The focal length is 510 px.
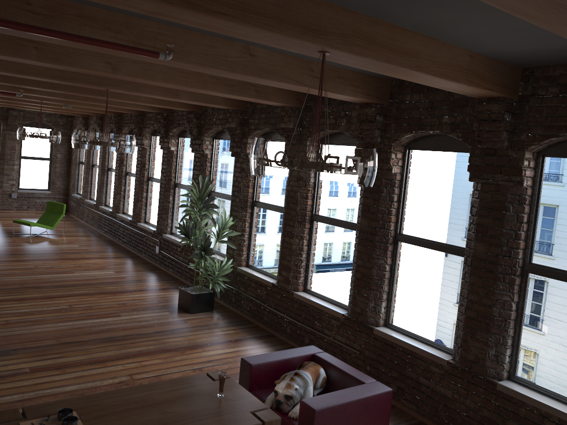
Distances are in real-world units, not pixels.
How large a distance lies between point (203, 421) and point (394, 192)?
122 inches

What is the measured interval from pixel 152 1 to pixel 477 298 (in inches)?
147

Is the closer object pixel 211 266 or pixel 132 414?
pixel 132 414

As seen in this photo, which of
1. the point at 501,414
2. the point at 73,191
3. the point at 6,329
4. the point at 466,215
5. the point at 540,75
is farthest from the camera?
the point at 73,191

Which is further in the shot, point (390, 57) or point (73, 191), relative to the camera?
point (73, 191)

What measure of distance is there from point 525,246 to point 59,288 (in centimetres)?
700

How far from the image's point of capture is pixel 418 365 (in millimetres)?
5204

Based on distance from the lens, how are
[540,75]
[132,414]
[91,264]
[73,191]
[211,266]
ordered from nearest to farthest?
[132,414]
[540,75]
[211,266]
[91,264]
[73,191]

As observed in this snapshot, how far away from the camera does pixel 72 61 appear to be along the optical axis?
195 inches

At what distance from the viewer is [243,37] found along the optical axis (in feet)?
9.85

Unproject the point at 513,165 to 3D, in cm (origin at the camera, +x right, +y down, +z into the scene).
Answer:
(195, -40, 436)

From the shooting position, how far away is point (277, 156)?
2.93m

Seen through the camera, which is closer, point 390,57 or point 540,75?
point 390,57

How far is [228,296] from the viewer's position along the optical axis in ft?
27.1

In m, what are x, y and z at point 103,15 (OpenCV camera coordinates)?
(-1.31, -1.43, 3.67)

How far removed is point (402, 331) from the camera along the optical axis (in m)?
5.57

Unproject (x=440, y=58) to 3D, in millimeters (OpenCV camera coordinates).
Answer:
(1136, -1113, 3679)

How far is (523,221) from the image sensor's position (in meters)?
4.42

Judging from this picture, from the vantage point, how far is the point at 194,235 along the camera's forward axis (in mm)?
8053

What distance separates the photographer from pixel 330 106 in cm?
626

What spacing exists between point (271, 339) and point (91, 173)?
10190 millimetres

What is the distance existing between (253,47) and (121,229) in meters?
8.95

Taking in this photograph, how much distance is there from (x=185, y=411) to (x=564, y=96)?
12.4ft
